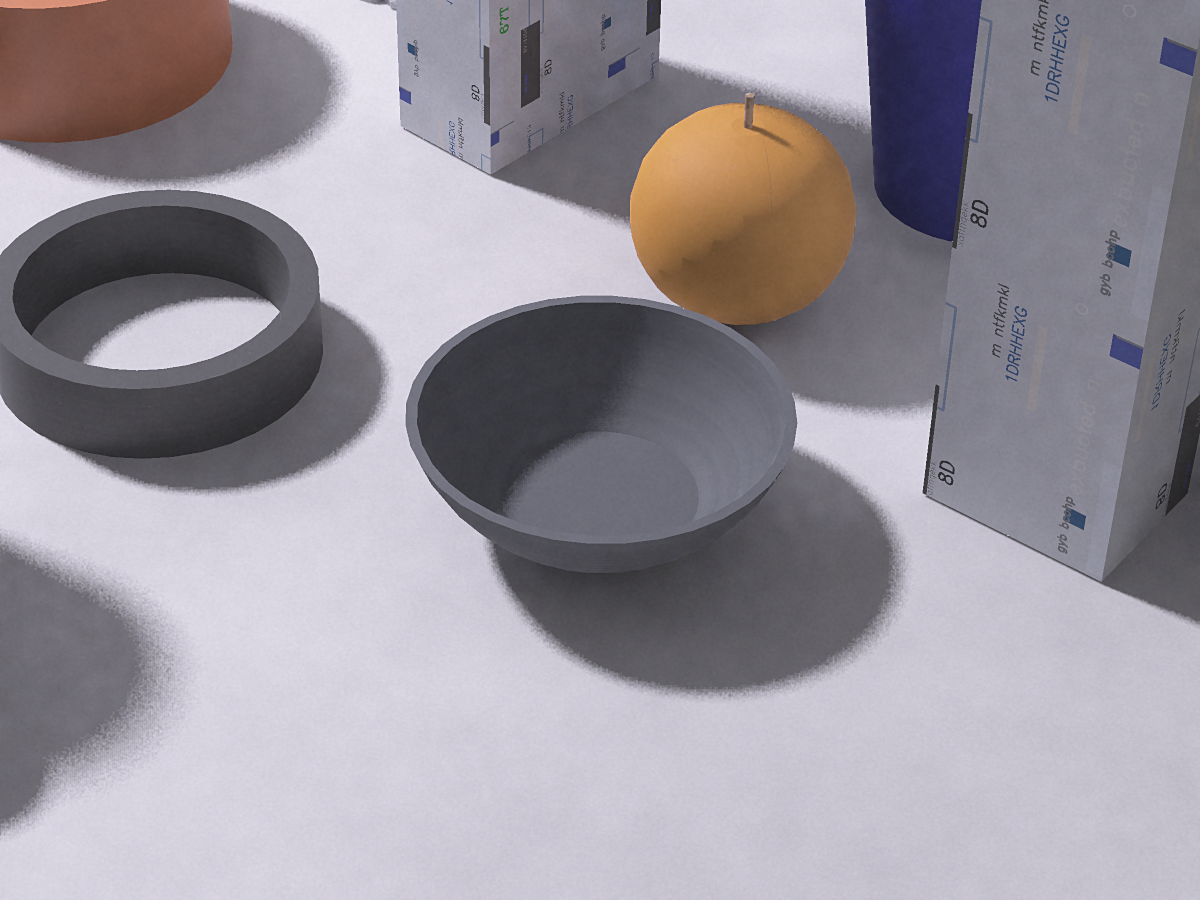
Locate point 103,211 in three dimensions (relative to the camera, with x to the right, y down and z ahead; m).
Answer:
(-0.142, -0.068, 0.794)

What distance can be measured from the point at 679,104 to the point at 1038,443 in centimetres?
22.8

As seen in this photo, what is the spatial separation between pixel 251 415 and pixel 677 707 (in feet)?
0.501

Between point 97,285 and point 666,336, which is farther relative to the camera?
point 97,285

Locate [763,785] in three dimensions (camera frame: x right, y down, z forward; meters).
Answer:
(0.039, 0.080, 0.660)

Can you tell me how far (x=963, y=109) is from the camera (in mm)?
794

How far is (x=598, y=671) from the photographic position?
68.9cm

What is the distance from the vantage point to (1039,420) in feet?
2.298

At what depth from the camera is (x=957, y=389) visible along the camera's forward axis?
2.340 feet

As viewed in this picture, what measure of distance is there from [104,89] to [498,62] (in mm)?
125

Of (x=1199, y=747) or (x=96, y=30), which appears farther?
(x=96, y=30)

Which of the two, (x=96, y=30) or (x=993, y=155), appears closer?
(x=993, y=155)

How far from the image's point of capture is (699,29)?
3.021 feet

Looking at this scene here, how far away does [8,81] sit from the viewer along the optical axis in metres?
0.850

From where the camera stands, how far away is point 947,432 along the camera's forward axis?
0.723 meters

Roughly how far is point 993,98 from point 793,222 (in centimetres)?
11.2

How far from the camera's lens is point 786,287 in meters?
0.768
